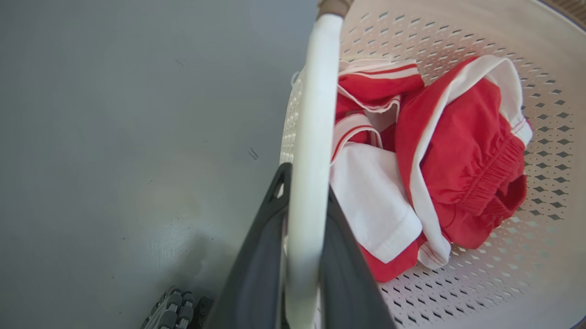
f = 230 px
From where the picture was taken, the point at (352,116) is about 18 centimetres away.
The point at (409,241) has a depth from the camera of 16 centimetres.
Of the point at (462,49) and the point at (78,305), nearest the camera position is the point at (462,49).
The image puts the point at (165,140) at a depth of 21 centimetres.
